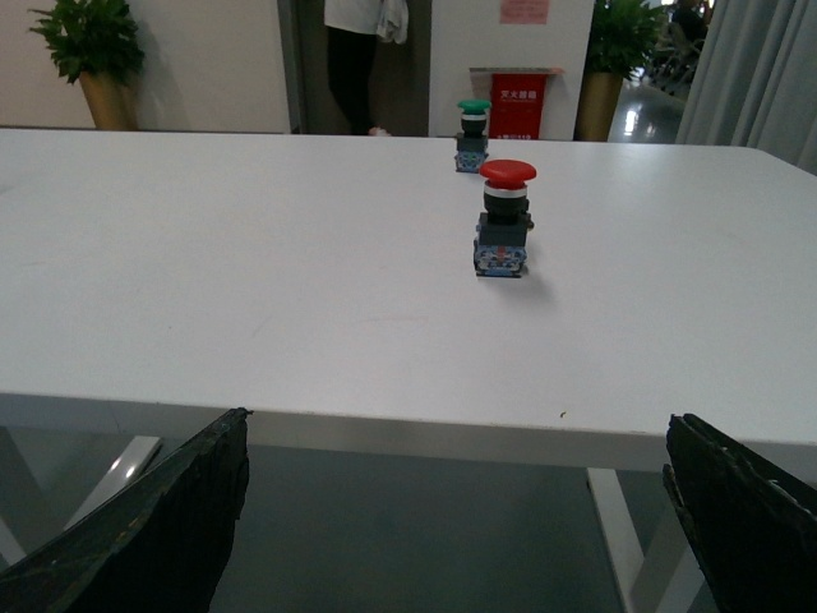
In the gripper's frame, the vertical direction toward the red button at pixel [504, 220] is down.
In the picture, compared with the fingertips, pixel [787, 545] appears lower.
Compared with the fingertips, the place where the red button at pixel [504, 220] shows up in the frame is higher.
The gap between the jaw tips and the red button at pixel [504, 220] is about 0.25 metres.
